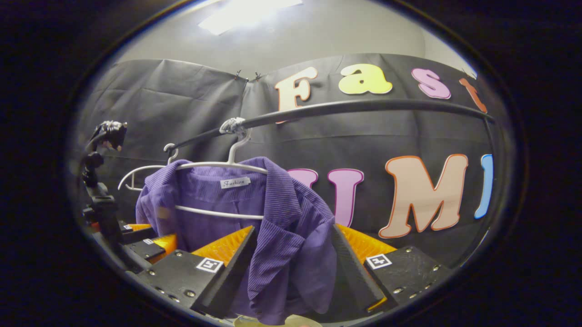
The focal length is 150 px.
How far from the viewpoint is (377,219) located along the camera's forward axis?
0.383 metres

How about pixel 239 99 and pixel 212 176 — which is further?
pixel 239 99

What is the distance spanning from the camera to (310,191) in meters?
0.253

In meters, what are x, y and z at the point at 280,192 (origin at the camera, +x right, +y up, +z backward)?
(-0.018, -0.044, -0.221)

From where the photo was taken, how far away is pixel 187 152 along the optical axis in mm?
538

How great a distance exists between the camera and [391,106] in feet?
0.435

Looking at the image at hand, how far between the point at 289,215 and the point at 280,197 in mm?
36

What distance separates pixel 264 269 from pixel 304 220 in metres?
0.123

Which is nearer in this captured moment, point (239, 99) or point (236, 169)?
point (236, 169)

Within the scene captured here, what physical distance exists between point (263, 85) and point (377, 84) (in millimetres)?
706

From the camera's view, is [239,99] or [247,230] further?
[239,99]

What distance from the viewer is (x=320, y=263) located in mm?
219

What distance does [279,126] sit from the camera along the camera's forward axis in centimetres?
65.7

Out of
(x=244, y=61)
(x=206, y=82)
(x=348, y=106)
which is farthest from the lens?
(x=244, y=61)

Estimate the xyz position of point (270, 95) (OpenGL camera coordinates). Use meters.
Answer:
(-0.122, 0.476, -0.743)

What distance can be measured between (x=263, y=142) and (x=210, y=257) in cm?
65.6

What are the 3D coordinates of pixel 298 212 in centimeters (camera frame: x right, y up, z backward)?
(1.2, -8.5, -23.0)

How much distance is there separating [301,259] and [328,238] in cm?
6.8

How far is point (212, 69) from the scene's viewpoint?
67.6 cm

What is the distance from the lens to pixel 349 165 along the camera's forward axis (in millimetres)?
465

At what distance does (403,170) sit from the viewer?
0.342 meters

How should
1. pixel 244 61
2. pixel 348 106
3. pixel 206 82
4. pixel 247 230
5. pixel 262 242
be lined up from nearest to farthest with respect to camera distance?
pixel 247 230 → pixel 348 106 → pixel 262 242 → pixel 206 82 → pixel 244 61

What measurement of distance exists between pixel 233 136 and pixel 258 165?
578 mm
